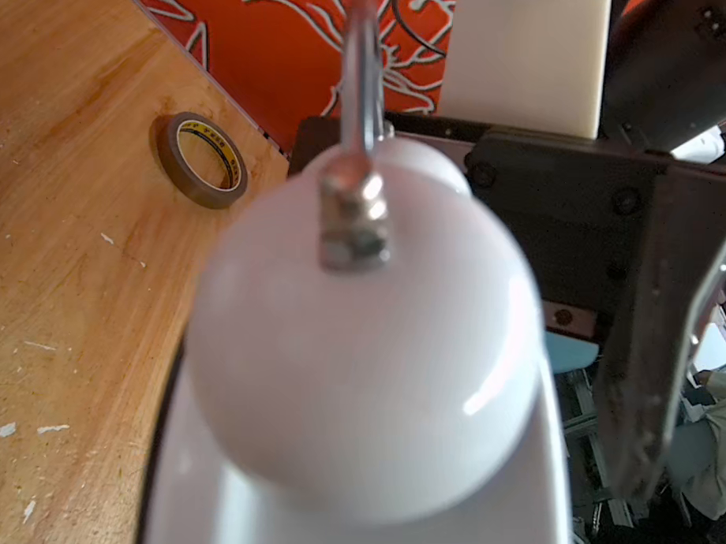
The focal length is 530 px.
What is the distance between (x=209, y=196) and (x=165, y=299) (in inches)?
4.94

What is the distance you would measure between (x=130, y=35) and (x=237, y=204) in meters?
0.202

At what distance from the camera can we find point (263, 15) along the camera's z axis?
669 mm

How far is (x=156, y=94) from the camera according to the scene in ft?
1.776

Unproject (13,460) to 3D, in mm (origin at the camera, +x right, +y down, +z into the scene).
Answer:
(-201, 101, 294)

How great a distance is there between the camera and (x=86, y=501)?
0.316 m

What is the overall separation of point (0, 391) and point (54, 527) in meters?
0.081

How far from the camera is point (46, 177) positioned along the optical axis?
0.390 metres

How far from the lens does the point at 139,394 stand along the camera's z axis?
377 millimetres

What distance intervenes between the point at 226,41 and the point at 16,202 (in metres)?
0.414

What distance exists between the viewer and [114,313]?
38.8 cm

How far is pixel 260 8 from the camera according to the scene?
0.664 m

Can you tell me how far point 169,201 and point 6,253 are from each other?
164mm

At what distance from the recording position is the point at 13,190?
1.195ft

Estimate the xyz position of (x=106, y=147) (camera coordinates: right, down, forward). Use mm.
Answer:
(-227, -103, 452)

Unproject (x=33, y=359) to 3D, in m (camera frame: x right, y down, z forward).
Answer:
(-0.210, 0.052, 0.327)

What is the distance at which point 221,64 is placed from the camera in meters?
0.711

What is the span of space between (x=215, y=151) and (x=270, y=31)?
0.209 meters
